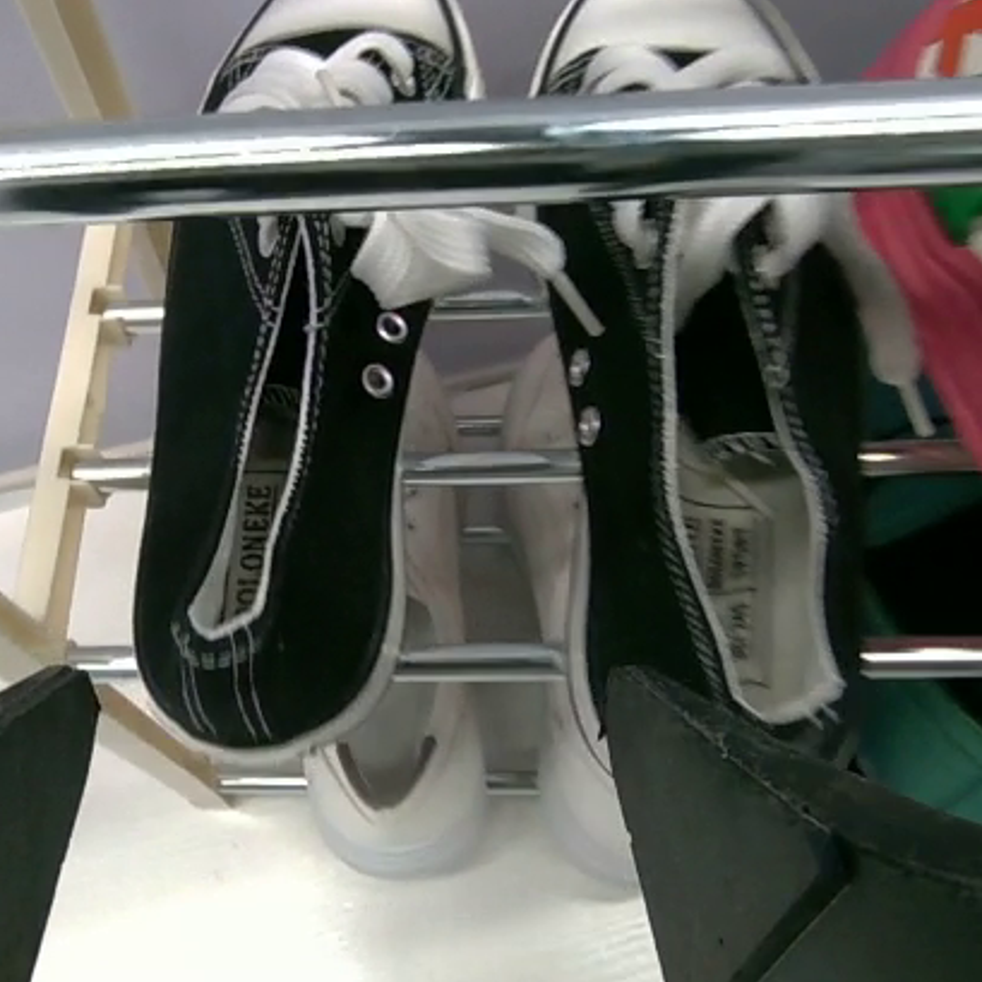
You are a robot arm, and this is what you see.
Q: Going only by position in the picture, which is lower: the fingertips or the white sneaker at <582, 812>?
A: the white sneaker at <582, 812>
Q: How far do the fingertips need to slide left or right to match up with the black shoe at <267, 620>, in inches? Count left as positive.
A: 0.7
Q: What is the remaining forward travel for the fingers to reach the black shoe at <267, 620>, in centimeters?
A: 3.5
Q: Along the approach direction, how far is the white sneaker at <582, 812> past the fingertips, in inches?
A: 2.5
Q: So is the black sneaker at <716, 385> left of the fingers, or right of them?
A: right
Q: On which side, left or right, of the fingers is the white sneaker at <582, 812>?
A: right
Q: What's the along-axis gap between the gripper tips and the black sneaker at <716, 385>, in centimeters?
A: 8.5
